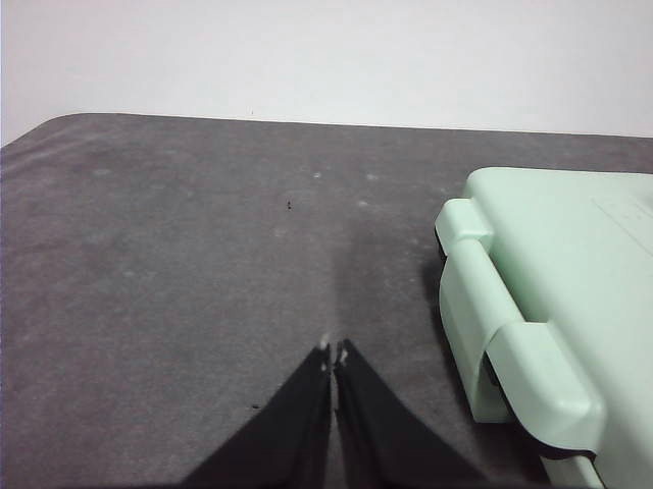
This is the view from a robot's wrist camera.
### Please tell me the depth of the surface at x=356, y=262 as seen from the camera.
38.1cm.

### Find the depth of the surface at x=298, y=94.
67.4cm.

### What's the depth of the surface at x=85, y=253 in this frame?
37.1cm.

